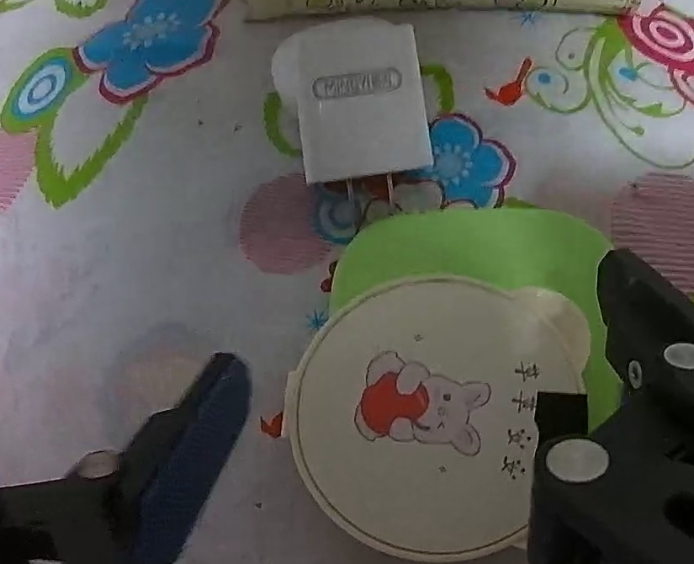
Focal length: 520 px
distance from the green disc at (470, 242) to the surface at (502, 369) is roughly 0.04 m
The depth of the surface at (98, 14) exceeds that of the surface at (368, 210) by 0.07 m.
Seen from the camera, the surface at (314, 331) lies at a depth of 0.15 m.
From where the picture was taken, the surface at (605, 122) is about 0.18 m away.
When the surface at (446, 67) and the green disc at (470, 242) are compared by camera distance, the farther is the surface at (446, 67).
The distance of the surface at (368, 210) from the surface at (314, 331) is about 0.04 m.
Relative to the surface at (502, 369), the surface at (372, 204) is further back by 0.05 m.
